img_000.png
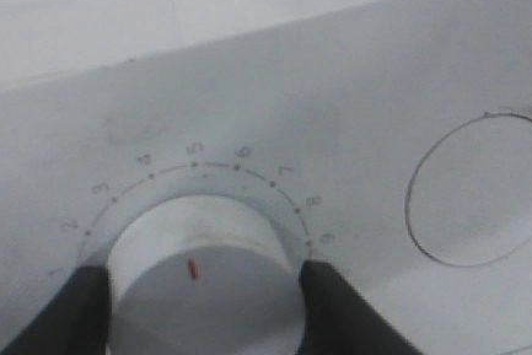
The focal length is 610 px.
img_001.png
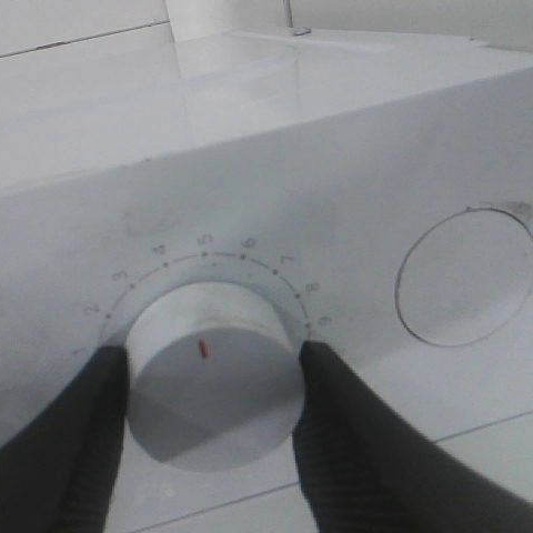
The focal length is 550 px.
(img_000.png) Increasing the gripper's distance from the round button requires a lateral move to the left.
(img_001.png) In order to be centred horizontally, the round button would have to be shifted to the left.
